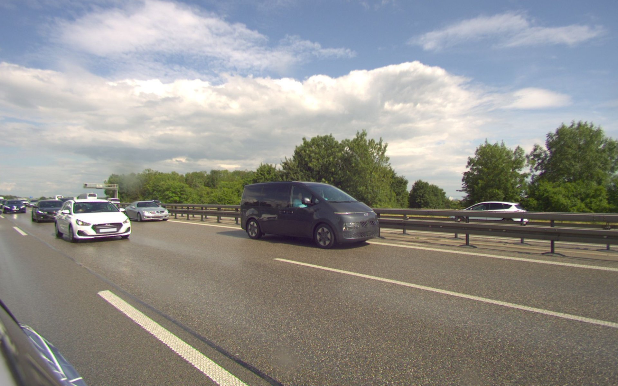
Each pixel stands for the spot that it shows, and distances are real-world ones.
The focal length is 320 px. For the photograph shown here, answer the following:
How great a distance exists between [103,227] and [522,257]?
12.7 meters

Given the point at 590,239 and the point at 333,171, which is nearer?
the point at 590,239

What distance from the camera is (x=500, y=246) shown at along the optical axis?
9.22 meters

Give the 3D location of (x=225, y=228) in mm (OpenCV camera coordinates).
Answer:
(-3749, 1706, 15333)

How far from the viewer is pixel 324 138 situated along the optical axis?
50.2 m

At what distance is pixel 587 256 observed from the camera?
7475mm

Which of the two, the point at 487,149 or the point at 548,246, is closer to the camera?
the point at 548,246

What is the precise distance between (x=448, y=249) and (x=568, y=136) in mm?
30297

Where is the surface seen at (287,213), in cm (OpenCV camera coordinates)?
(-52, 64, 991)

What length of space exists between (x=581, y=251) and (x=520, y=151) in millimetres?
26348

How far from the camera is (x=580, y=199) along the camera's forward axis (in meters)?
27.0

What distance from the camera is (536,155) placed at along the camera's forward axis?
32.1 m

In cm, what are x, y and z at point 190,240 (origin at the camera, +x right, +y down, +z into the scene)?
(-392, 163, 1112)

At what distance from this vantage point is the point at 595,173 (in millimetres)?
28732

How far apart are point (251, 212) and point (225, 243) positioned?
1.39m

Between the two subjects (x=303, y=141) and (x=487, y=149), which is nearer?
(x=487, y=149)

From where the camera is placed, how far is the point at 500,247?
9.17m

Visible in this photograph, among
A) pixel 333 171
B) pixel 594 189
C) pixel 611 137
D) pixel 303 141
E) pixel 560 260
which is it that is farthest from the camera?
pixel 303 141

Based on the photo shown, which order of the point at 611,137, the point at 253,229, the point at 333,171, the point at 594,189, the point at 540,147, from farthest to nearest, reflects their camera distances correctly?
1. the point at 333,171
2. the point at 540,147
3. the point at 611,137
4. the point at 594,189
5. the point at 253,229

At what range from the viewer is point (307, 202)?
36.9 feet

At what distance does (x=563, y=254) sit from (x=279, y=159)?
157 feet

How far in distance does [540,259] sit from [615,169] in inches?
1241

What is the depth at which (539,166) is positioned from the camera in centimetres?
3185
